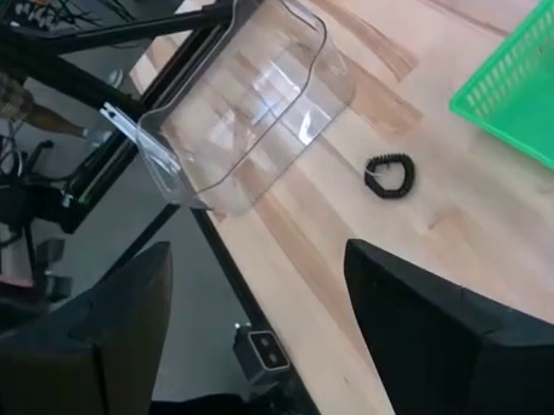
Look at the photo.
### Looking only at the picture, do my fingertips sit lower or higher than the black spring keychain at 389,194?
The fingertips are lower in the picture.

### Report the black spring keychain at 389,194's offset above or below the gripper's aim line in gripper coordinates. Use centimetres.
The gripper's vertical error to the black spring keychain at 389,194, expressed in its own frame, is 8.4 cm down.

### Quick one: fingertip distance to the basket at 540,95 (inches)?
The Euclidean distance from the gripper fingertips to the basket at 540,95 is 14.1 in.

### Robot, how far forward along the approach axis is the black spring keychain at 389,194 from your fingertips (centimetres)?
Depth-wise, along the approach, the black spring keychain at 389,194 lies in front of the fingers by 27.6 cm.

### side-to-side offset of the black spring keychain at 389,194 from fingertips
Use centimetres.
Relative to the jaws, the side-to-side position of the black spring keychain at 389,194 is 15.0 cm to the right.

